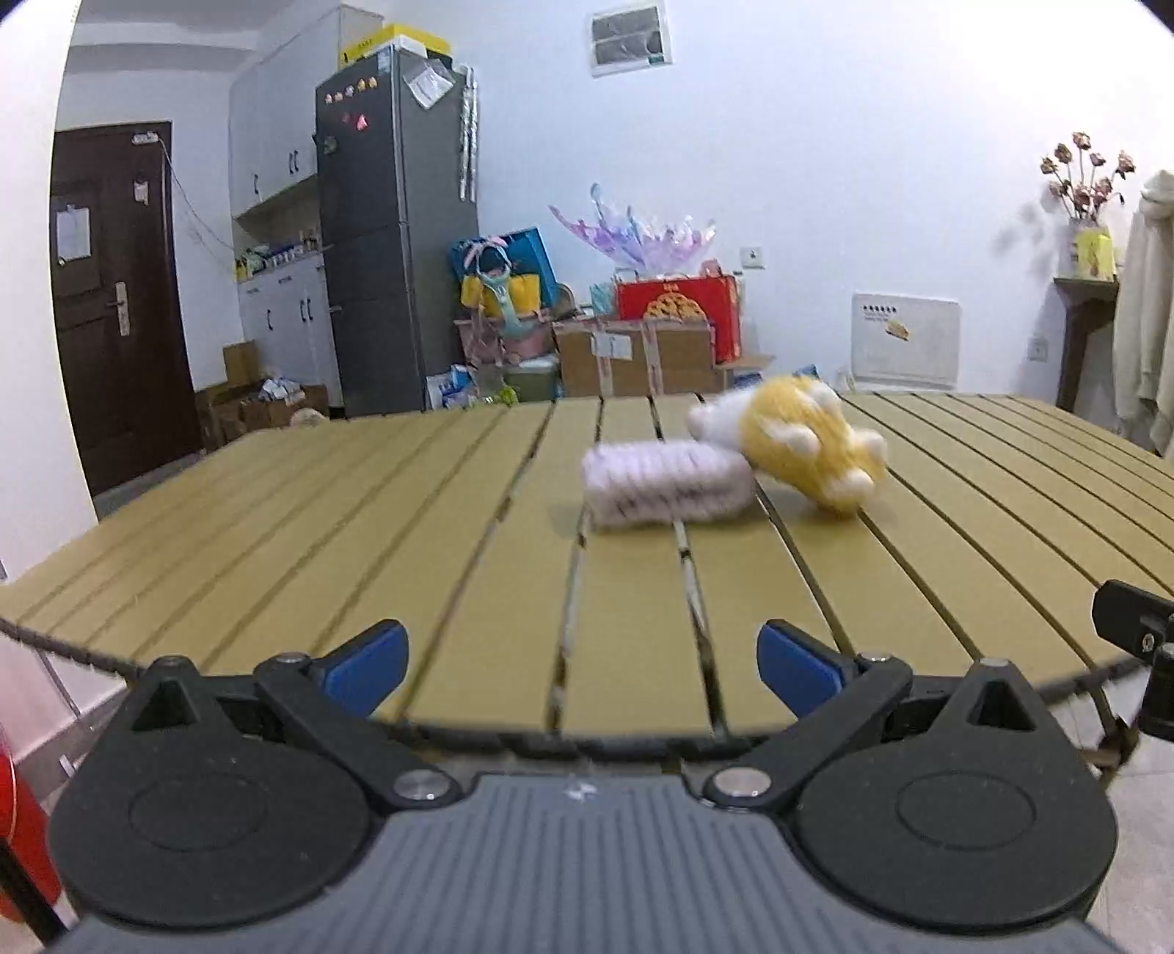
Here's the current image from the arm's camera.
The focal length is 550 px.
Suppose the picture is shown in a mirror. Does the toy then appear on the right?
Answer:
no
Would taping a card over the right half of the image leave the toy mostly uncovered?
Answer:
no
